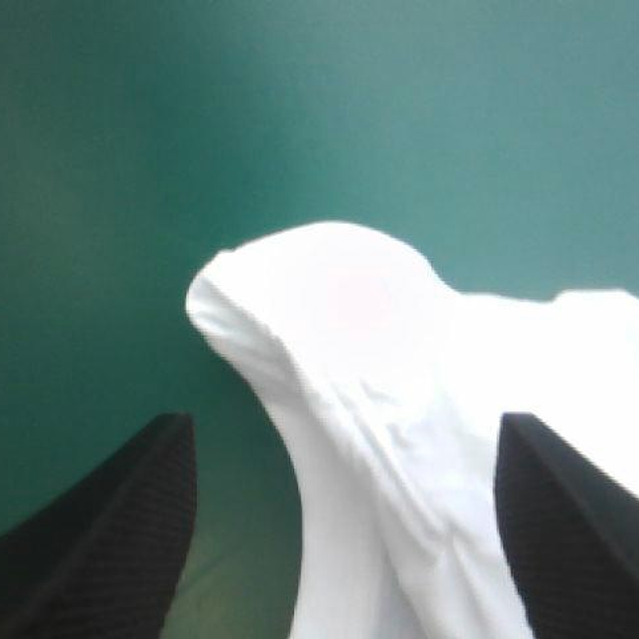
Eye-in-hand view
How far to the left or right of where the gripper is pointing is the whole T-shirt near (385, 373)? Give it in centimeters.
Right: 1.2 centimetres
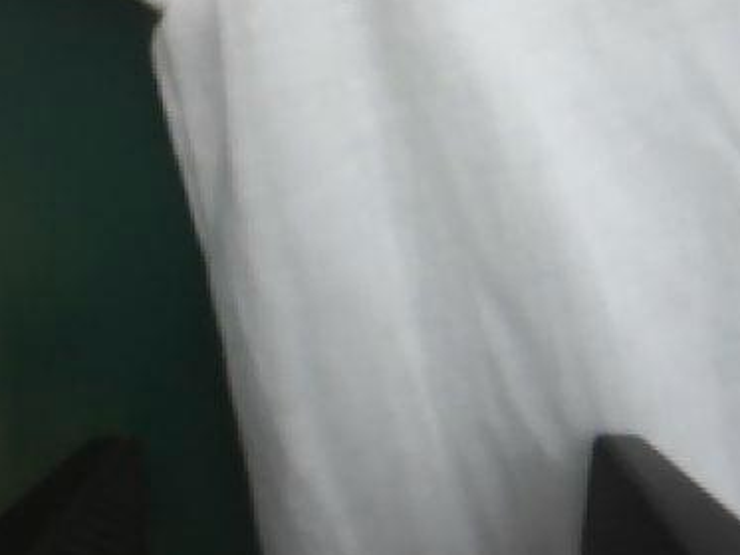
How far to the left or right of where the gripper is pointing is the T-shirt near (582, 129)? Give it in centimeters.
Right: 2.4 centimetres
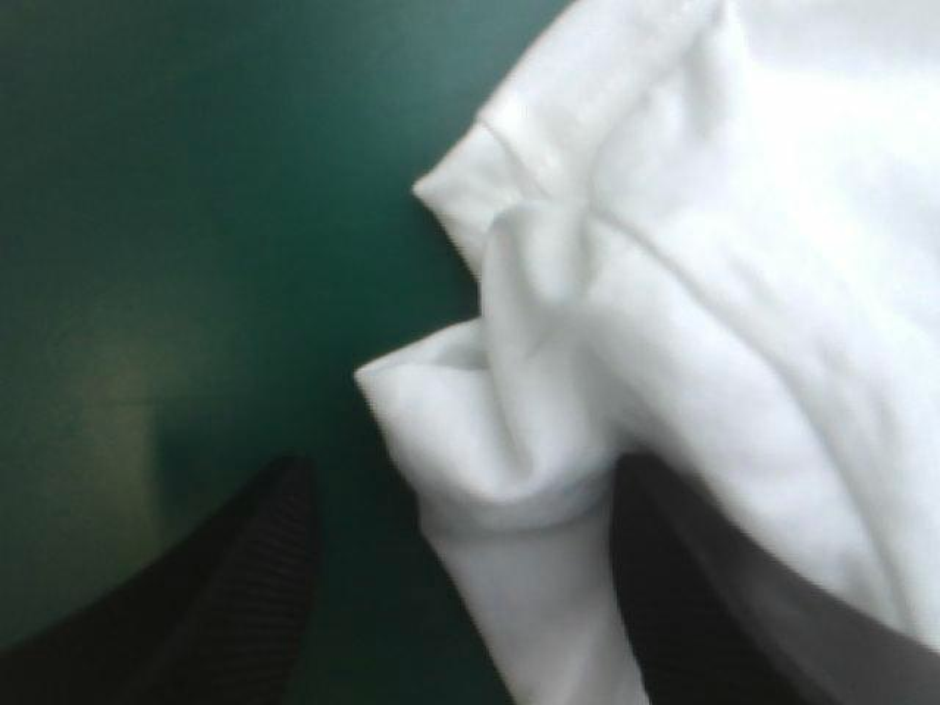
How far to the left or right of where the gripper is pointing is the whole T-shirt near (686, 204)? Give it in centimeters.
Right: 3.3 centimetres
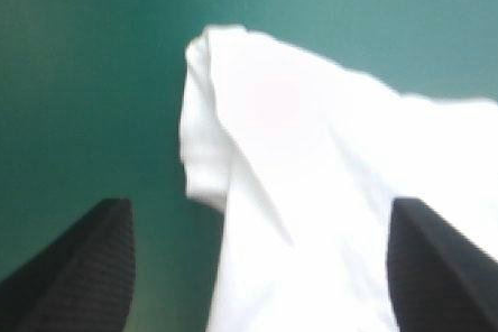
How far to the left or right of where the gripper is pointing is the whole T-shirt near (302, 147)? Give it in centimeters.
Right: 2.1 centimetres
